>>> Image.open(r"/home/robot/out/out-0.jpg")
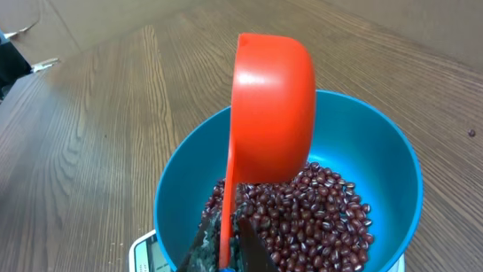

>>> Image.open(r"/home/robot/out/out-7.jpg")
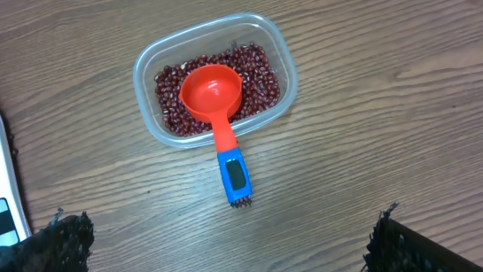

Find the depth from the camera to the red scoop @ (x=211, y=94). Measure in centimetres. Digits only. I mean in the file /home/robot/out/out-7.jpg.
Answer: 31.7
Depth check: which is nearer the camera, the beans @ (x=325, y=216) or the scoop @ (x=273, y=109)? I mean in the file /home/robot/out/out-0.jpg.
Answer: scoop
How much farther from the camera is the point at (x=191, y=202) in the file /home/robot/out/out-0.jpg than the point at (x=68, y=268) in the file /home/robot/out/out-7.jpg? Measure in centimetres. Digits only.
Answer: 14.5
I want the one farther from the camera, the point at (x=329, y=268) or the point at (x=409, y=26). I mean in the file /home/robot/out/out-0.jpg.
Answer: point at (x=409, y=26)
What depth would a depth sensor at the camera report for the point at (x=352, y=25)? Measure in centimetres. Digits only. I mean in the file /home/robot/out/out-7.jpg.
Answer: 37.0
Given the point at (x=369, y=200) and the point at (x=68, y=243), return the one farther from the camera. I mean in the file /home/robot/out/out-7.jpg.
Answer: point at (x=369, y=200)
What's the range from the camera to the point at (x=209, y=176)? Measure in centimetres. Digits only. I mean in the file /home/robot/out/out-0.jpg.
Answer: 24.9
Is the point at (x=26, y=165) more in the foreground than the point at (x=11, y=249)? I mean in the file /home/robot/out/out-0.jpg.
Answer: no
